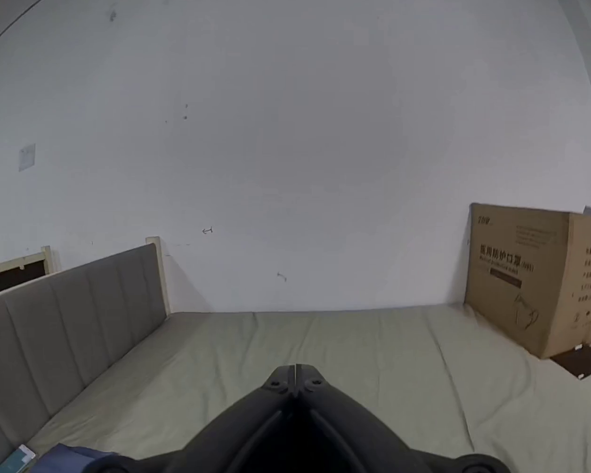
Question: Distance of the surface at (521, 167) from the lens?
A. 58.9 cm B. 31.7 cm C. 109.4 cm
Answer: C.

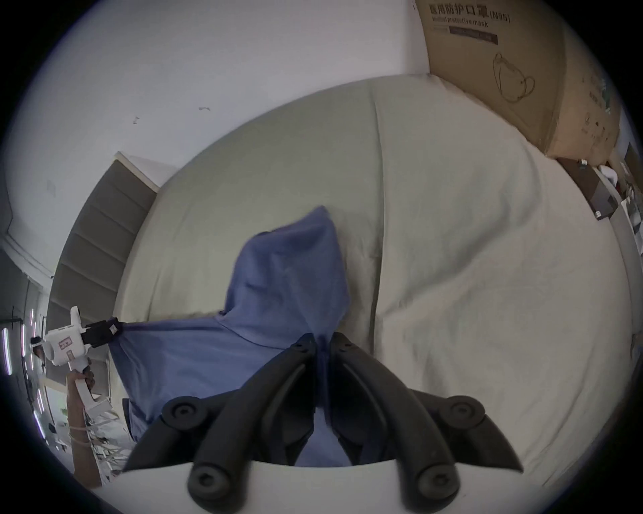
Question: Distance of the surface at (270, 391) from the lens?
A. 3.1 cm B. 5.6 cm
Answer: B.

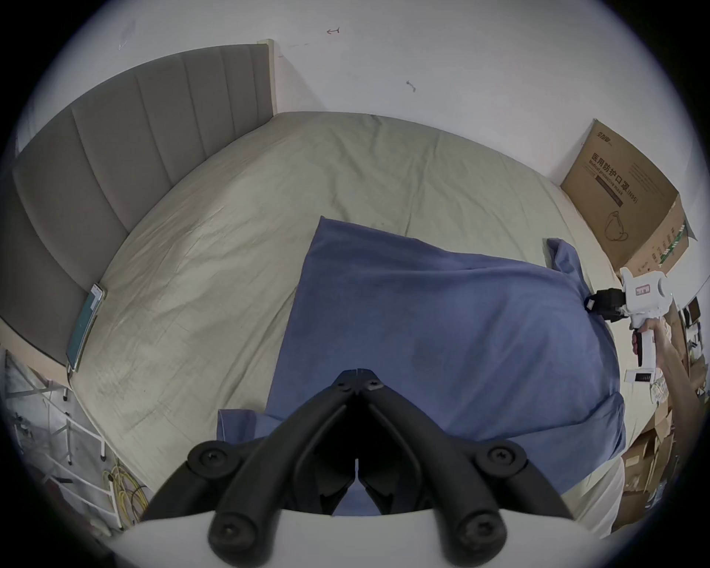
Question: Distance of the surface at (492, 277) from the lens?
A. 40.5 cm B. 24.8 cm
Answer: B.

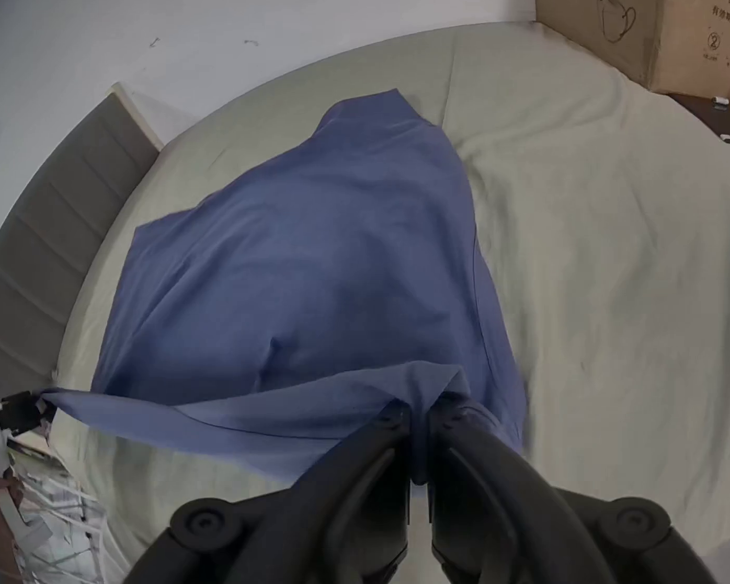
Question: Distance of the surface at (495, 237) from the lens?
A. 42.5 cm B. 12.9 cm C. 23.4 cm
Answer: C.

